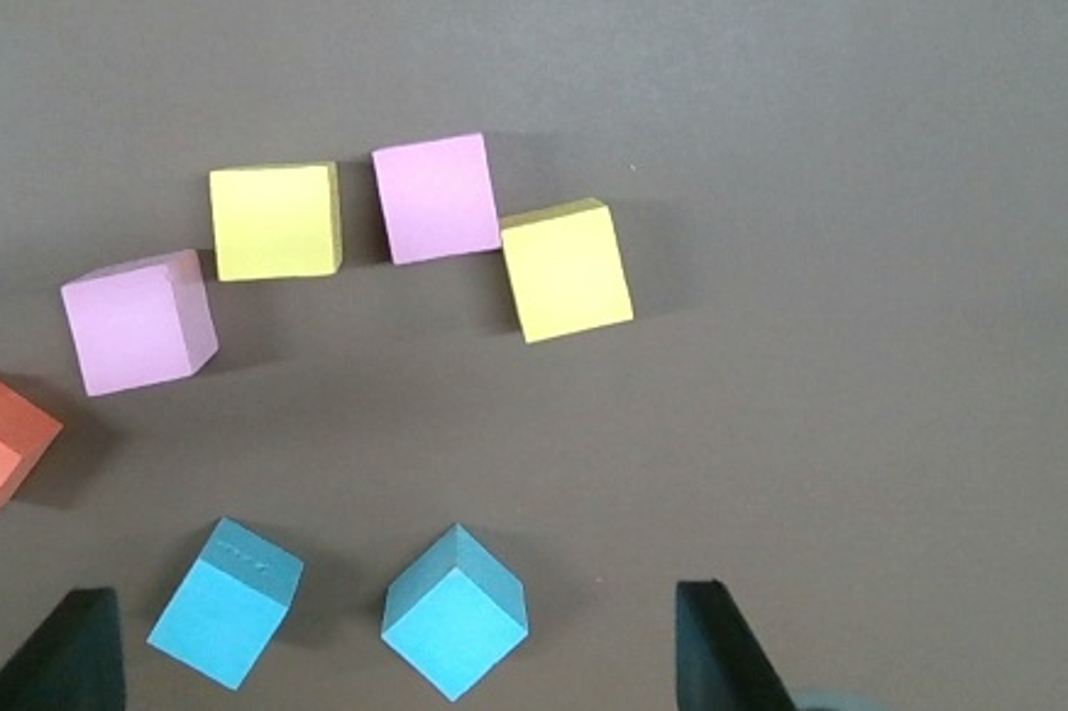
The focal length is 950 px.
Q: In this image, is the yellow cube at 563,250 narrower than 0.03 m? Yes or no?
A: No.
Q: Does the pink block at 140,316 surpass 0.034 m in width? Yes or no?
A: Yes.
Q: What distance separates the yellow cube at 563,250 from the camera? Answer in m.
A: Depth: 0.503 m.
